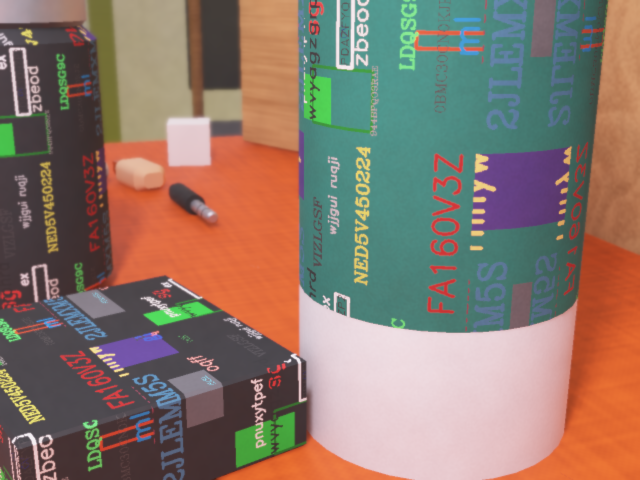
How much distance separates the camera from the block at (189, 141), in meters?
0.566
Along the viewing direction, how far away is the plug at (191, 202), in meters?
0.439
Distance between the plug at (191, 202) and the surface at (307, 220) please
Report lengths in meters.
0.240
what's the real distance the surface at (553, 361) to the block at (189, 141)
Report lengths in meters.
0.403
